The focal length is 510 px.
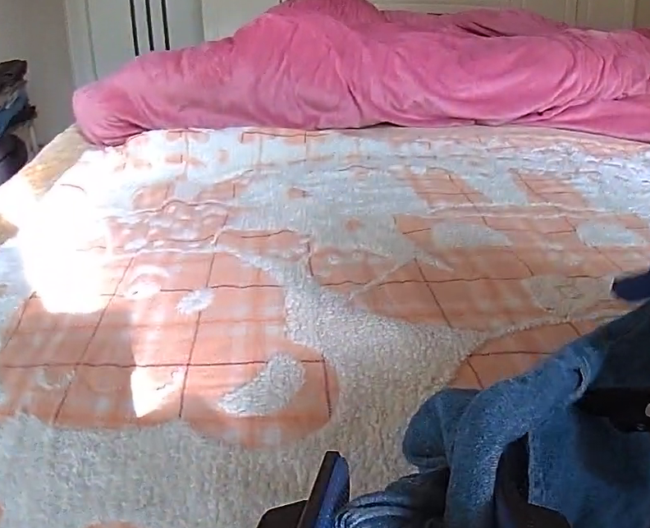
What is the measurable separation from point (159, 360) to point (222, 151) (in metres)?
0.348

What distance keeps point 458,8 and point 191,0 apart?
1581 millimetres

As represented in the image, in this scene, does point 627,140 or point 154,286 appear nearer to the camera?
point 154,286

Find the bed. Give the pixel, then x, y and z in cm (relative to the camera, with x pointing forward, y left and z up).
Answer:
[99, 334], at (30.0, 14.6, -3.9)

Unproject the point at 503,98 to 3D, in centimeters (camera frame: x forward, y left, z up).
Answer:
(69.8, -25.5, 25.5)

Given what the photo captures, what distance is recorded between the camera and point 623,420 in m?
0.163

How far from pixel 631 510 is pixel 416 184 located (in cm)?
37.7

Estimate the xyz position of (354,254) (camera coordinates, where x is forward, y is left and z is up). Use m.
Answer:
(0.364, -0.021, 0.007)

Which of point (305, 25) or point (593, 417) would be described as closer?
point (593, 417)

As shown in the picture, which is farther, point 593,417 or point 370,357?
point 370,357

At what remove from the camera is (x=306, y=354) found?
0.269 metres

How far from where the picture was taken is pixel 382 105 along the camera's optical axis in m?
0.696

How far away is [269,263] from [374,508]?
0.256 meters

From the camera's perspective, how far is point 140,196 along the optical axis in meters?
0.509

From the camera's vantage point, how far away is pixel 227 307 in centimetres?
31.6

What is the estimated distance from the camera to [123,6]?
2.750 meters

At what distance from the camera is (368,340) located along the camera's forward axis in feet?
0.908

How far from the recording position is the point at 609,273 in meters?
0.326

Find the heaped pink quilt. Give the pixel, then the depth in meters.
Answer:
[451, 61], 0.706 meters
